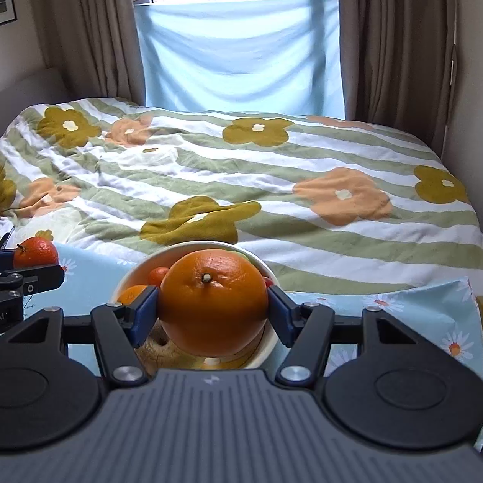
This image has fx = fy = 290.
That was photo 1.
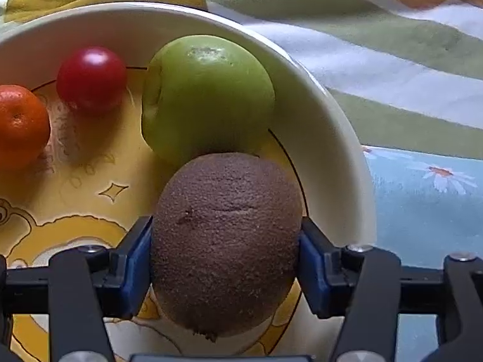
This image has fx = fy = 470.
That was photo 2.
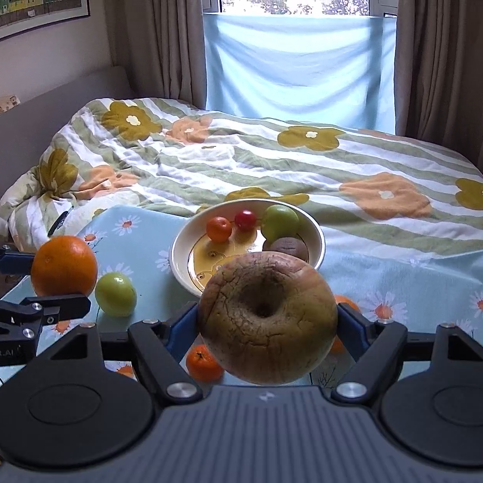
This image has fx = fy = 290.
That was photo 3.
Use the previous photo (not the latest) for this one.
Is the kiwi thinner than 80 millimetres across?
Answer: yes
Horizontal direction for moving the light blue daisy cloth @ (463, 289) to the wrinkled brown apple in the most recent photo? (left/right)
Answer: left
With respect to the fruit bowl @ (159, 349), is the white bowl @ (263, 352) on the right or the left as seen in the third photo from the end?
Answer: right
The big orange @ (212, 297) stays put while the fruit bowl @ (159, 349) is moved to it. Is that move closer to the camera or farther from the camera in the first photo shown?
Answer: closer
